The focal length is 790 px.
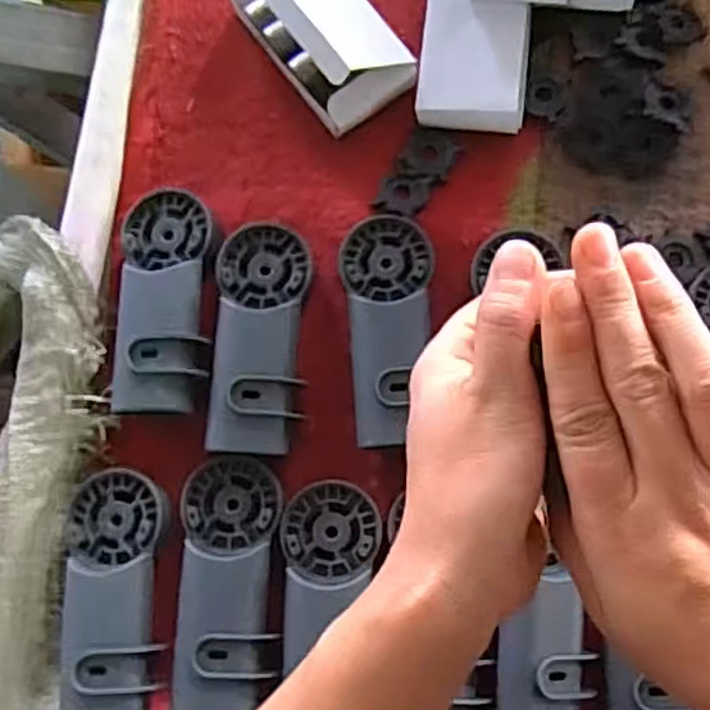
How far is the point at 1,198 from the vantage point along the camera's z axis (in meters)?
1.416

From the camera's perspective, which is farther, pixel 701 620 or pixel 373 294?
pixel 373 294

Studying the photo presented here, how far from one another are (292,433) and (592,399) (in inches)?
12.96

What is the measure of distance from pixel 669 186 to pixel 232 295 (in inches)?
13.08

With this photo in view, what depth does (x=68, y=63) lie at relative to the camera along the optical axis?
0.693 metres

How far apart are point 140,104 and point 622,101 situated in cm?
36.3

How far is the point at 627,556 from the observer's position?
0.233 metres

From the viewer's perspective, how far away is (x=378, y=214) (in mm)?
570

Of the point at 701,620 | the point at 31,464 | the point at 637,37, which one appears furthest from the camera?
the point at 637,37

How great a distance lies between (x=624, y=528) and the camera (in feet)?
0.767

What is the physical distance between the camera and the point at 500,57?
1.883ft

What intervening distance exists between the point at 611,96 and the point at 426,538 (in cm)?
46.0

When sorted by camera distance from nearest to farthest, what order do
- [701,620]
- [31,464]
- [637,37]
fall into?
1. [701,620]
2. [31,464]
3. [637,37]

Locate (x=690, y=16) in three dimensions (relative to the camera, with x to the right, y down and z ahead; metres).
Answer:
(0.254, -0.256, 0.588)

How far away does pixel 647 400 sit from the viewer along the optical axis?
0.231 metres

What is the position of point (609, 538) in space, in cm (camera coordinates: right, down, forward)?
(7.8, 5.7, 23.5)

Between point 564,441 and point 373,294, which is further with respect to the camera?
point 373,294

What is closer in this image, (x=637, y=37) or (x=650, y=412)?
(x=650, y=412)

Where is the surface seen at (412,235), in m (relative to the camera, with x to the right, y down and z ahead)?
(0.041, -0.084, 0.558)

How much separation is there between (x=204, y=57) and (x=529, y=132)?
0.852 feet

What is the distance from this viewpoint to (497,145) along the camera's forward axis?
59.2 centimetres

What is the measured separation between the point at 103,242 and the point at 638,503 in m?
0.460

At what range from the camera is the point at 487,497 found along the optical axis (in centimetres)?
24.1
